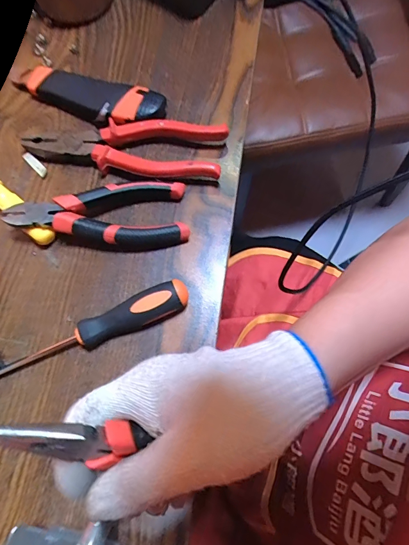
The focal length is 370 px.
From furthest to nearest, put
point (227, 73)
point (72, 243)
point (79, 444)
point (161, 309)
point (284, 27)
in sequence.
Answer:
point (284, 27) > point (227, 73) > point (72, 243) > point (161, 309) > point (79, 444)

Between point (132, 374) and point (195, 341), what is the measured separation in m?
0.10

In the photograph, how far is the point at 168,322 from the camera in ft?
1.04

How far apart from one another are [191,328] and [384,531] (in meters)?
0.21

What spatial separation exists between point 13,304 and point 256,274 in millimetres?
368

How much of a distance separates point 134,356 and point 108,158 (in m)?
0.18

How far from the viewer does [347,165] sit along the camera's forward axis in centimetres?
82.3

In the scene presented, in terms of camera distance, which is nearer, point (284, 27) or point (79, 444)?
point (79, 444)

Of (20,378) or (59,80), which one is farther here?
(59,80)

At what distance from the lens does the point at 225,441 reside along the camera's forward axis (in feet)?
0.60

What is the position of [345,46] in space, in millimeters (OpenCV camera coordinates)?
(163, -262, 425)

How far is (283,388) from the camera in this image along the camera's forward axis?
19.9cm

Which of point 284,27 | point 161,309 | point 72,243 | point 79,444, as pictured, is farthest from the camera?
point 284,27

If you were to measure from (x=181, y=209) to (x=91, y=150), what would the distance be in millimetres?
100

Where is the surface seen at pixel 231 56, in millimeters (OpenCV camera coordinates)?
(29, -234, 397)

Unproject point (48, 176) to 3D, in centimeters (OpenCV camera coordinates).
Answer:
(-15.2, -9.4, 35.8)

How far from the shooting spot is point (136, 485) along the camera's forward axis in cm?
18.7

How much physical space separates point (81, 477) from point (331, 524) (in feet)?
0.76

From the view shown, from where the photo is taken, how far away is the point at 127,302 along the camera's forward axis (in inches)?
11.77

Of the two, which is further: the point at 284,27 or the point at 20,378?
the point at 284,27

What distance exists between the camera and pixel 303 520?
1.127 ft

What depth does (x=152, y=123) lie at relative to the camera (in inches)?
13.72

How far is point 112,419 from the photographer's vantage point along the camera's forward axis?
8.17 inches
